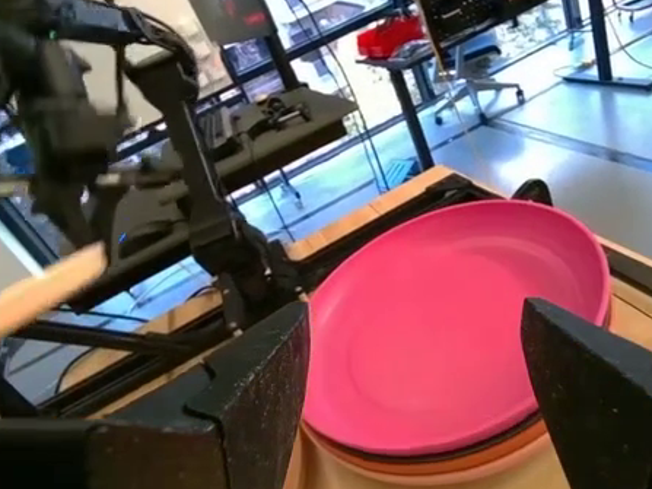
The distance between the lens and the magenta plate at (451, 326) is 28.9 centimeters.
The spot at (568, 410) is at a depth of 8.1 centimeters.
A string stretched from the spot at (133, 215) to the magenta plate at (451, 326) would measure 106.7 centimeters.
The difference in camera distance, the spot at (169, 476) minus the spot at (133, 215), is -115.0 centimeters.
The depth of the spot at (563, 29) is 357.7 centimeters.
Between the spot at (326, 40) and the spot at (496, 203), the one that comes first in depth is the spot at (496, 203).
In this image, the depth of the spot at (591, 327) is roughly 8.4 centimeters.
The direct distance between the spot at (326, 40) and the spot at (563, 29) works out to 192.1 centimeters.
